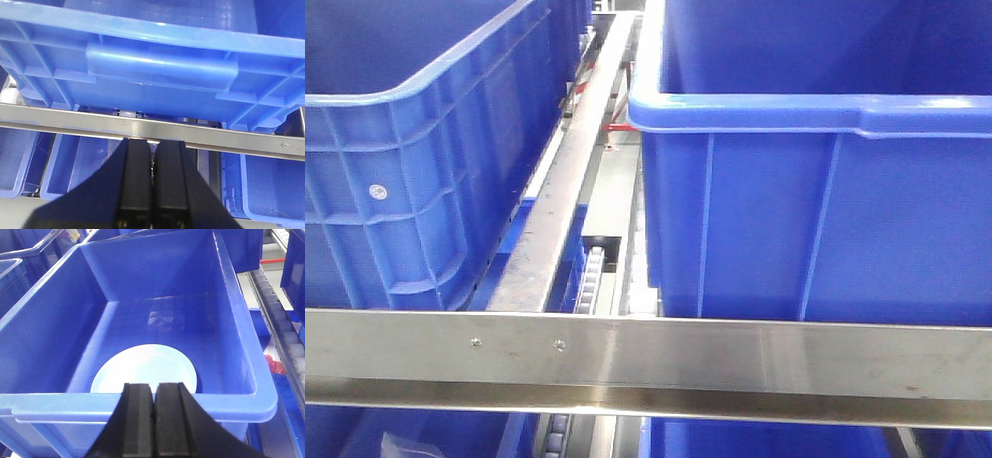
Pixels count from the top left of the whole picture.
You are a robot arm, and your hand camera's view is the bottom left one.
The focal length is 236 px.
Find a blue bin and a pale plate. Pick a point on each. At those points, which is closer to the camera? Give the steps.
Blue bin: pixel (238, 319), depth ≈ 27.9 cm
Pale plate: pixel (143, 370), depth ≈ 44.6 cm
Depths: 27.9 < 44.6
Closer to the camera: blue bin
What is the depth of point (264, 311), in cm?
58.5
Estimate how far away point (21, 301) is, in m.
0.40
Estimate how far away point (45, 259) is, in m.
0.64
